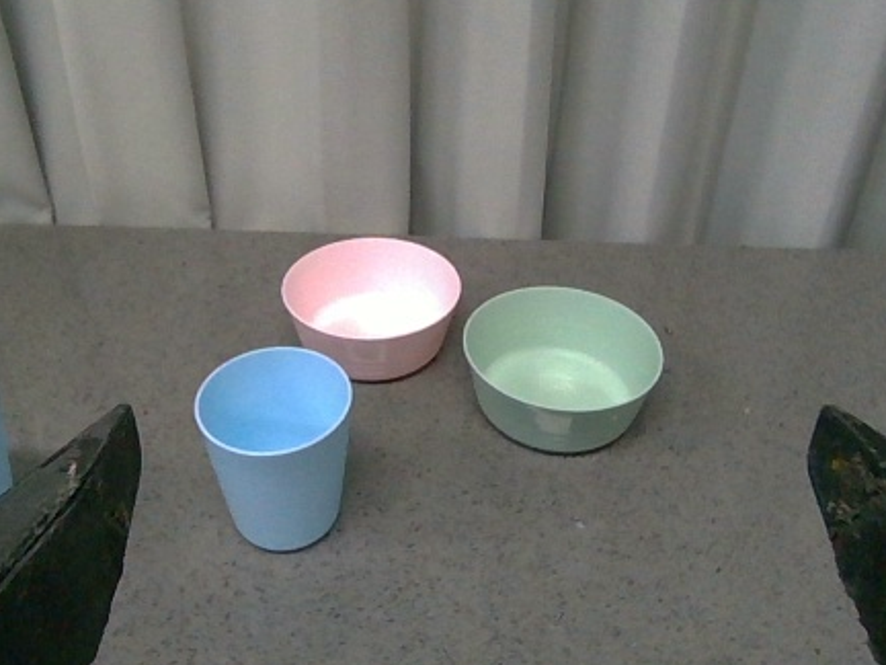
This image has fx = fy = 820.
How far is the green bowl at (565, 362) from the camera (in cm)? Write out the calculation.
Physical span ≈ 11.6 cm
Edge pixels: (472, 370), (661, 370)
Span in pixels = 661 - 472 = 189 px
Distance = focal length * physical span / span in pixels = 820 * 11.6 / 189 = 50.3 cm
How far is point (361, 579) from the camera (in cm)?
40.7
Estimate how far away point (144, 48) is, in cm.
62.0
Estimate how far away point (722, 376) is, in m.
0.540
